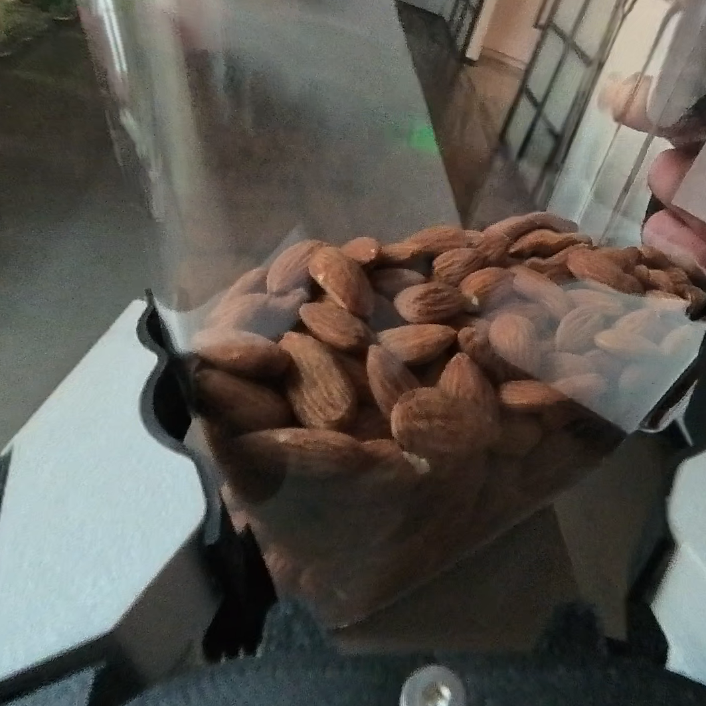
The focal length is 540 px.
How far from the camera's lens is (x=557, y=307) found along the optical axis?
0.396 feet

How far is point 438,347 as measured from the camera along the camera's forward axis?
117mm

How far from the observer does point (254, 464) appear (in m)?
0.113

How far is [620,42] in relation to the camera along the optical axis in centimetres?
15.8

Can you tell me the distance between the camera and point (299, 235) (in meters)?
0.107

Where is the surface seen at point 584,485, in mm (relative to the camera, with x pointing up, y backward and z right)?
(-67, -258, 119)

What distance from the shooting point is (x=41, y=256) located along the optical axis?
270 millimetres

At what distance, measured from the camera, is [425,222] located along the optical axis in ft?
0.349

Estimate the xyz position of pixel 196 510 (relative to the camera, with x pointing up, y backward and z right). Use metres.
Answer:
(-0.021, -0.077, -0.020)

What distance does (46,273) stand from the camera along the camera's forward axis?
0.264 meters

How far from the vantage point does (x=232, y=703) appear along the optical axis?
0.174 ft
